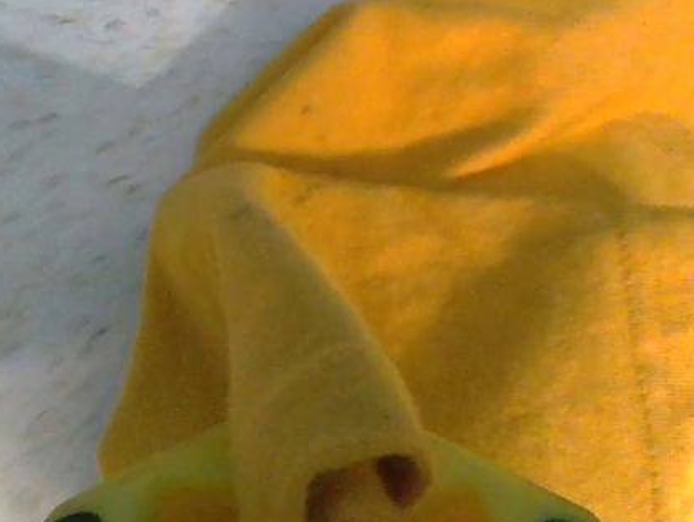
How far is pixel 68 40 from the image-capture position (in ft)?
0.476

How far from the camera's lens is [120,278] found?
146mm

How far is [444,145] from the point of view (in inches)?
6.20

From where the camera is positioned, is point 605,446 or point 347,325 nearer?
point 347,325

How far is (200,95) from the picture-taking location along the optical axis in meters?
0.153

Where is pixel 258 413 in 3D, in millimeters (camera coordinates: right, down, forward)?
(-10, 17, 75)

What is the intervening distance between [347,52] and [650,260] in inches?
3.11

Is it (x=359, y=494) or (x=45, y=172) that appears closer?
(x=359, y=494)

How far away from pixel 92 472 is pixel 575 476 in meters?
0.099

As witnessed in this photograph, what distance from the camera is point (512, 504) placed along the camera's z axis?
0.222ft

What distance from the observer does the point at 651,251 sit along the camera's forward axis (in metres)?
0.127

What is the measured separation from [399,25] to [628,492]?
10.8 centimetres

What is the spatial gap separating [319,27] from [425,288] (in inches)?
2.82

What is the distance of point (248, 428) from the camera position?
74mm

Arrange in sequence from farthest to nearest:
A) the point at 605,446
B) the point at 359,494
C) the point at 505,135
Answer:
1. the point at 505,135
2. the point at 605,446
3. the point at 359,494

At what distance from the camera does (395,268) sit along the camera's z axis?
0.448 feet

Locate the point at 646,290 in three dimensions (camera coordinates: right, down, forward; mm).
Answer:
(56, 5, 125)
